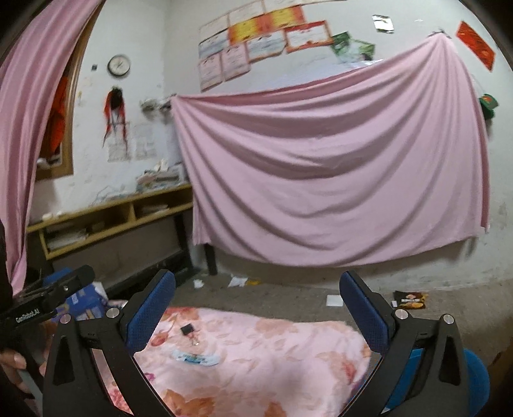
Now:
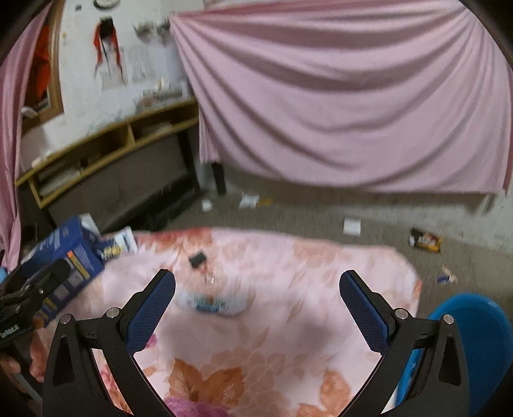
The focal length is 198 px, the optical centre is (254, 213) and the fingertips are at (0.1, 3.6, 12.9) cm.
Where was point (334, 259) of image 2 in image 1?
[285, 332]
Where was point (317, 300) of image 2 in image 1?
[270, 358]
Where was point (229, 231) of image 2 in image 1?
[212, 311]
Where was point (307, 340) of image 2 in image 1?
[260, 383]
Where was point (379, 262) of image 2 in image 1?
[322, 332]
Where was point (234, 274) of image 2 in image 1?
[213, 340]
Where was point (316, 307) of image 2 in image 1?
[268, 363]
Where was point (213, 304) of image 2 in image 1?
[196, 359]
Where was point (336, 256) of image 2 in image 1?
[286, 330]
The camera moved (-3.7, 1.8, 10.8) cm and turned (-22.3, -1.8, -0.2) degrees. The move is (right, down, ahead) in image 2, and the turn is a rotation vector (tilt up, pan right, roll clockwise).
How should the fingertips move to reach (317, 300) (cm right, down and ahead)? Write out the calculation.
In image 1: (270, 358)
Lens distortion: too large to triangulate
Depth ~ 18.8 cm
Right of the camera ~ 6.7 cm
Down from the camera ~ 9.2 cm
From the fingertips = (right, down, depth) - fingertips = (6.7, 9.2, 18.8) - (0.1, 3.6, 12.9) = (6.6, 5.6, 5.9) cm
Between the fingers? no
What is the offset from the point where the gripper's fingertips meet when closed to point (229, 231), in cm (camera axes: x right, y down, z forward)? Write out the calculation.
In image 1: (212, 311)
Lens distortion: too large to triangulate
Depth ~ 30.6 cm
Right of the camera = (x - centre x) * depth / focal length = (229 - 254) * 30.6 / 198 = -3.9 cm
Down from the camera = (y - centre y) * depth / focal length = (231 - 213) * 30.6 / 198 = 2.8 cm
From the fingertips = (right, down, depth) - fingertips = (-3.9, 2.8, 30.6) - (0.1, 3.6, 12.9) = (-4.0, -0.8, 17.7) cm
Between the fingers? no
